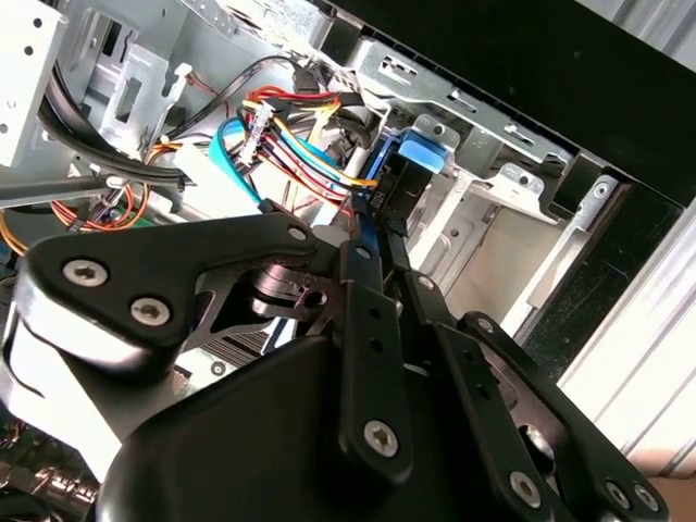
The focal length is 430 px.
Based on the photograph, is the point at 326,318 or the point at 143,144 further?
the point at 143,144

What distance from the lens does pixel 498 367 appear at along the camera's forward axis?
0.108 meters

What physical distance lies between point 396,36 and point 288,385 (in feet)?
0.374

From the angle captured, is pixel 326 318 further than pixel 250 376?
Yes

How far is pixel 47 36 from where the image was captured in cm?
15.4

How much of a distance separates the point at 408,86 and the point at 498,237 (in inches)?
6.26

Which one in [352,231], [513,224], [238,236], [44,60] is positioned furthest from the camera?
[513,224]

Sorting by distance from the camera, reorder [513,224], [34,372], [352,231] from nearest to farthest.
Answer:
[34,372], [352,231], [513,224]

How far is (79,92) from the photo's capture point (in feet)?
0.989

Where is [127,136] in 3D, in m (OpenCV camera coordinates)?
(-0.136, -0.076, 0.265)

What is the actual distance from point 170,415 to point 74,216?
278 millimetres

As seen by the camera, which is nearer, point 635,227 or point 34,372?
point 34,372

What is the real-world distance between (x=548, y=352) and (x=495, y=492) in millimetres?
105

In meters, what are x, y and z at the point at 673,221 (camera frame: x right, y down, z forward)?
(0.110, -0.013, 0.143)

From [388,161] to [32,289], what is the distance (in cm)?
12.7

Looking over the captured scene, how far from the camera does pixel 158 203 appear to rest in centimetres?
32.4

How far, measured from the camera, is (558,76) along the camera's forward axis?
13.5 centimetres

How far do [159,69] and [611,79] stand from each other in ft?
0.778

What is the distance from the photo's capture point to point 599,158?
14.1 centimetres

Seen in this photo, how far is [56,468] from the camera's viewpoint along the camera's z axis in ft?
1.169

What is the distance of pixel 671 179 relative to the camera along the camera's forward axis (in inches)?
5.51

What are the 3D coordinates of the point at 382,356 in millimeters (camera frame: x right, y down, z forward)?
(7, 18, 81)

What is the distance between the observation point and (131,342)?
64mm
